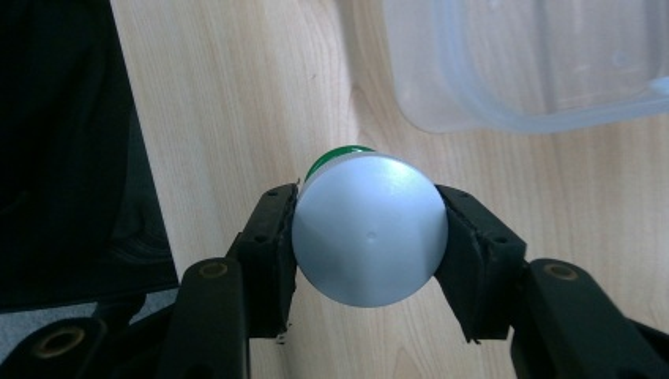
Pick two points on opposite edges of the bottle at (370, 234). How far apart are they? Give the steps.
True size ≈ 4.0 cm
Opposite edges: (370, 152), (370, 307)
Apparent size = 307 - 152 = 155 px
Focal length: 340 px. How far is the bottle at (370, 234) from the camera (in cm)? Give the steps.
Depth = focal length · true size / apparent size = 340 · 4.0 / 155 = 8.8 cm
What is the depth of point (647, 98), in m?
0.224
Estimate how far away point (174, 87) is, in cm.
20.8
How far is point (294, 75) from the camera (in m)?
0.210
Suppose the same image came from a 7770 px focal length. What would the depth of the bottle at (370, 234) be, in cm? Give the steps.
Depth = focal length · true size / apparent size = 7770 · 4.0 / 155 = 200.5 cm
